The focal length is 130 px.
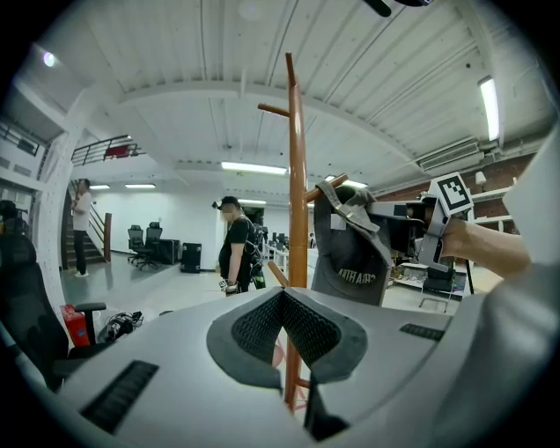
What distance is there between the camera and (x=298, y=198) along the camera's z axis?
0.221 meters

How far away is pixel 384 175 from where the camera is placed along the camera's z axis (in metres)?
2.914

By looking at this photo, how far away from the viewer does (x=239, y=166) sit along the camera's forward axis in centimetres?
222.9

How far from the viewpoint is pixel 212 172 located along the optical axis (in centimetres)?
293.5

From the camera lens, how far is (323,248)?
22.3cm

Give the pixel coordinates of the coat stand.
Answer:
(297, 194)

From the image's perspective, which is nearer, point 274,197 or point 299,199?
point 299,199

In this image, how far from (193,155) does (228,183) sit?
1594 mm

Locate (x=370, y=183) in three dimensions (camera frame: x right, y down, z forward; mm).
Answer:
(2778, -1250, 3541)

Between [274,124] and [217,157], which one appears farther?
[217,157]

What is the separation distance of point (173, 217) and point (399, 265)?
6257 millimetres

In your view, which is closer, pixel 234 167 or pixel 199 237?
pixel 234 167

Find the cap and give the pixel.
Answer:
[350,254]

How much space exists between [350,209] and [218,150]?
2853mm

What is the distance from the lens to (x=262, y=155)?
100.08 inches

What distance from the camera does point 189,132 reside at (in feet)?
5.540

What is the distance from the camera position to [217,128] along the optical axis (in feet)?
5.571

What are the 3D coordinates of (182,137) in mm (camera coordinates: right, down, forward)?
(-1699, -1507, 1771)

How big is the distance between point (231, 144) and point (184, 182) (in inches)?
84.84
